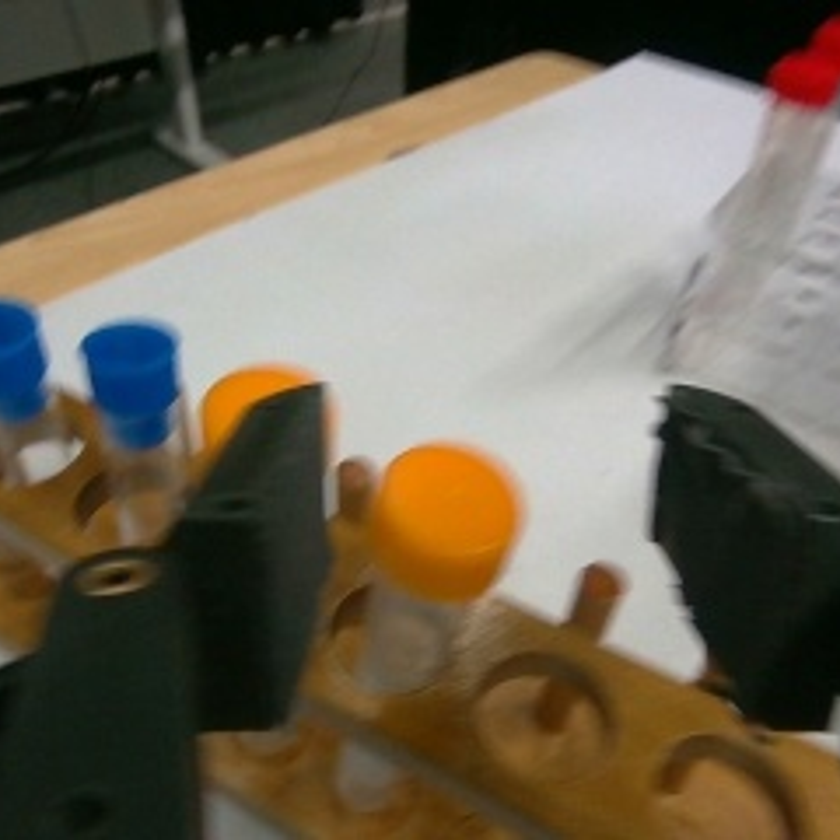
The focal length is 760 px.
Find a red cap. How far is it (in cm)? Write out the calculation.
Position in the image: (806, 78)
Edge pixels: (774, 63), (833, 93)
Size in pixels = sqrt((833 - 774)^2 + (93 - 63)^2) = 66 px
Real size: about 2.1 cm
Distance from the camera = focal length * real size / size in pixels = 760 * 2.1 / 66 = 24.2 cm
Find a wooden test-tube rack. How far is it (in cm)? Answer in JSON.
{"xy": [642, 761], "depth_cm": 12.0}
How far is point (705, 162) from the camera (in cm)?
48.2
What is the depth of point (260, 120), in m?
2.000
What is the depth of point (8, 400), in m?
0.139
